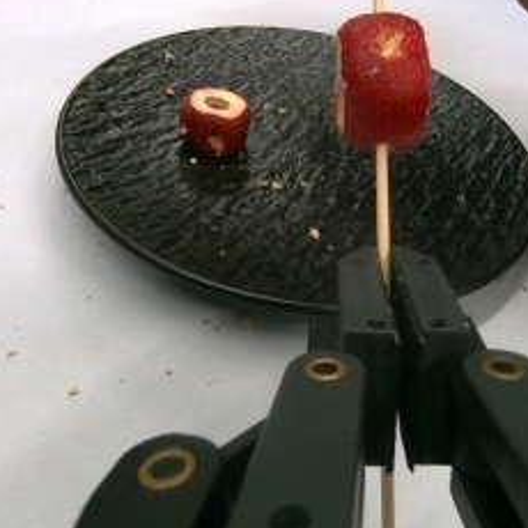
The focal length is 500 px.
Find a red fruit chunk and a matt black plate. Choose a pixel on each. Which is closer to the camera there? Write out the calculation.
Red fruit chunk: at (214, 118), depth ≈ 20.5 cm
Matt black plate: at (251, 239), depth ≈ 18.2 cm
Comparison: 18.2 < 20.5
Answer: matt black plate
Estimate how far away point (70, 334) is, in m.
0.16
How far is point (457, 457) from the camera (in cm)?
7.6
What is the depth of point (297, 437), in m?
0.06
